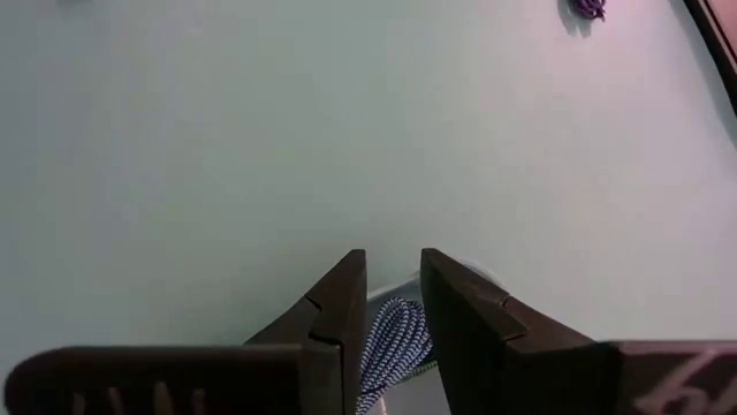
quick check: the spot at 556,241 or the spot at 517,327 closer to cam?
The spot at 517,327.
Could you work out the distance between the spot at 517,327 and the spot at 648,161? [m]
Approximately 0.370 metres.
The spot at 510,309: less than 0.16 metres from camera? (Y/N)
Y.
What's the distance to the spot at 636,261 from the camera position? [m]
Approximately 0.311 metres.
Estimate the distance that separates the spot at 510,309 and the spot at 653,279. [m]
Approximately 0.325 metres.
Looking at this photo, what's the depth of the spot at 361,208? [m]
Approximately 0.271 metres.
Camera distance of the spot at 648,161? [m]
Approximately 0.340 metres.
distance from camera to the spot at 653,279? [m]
Approximately 0.310 metres.
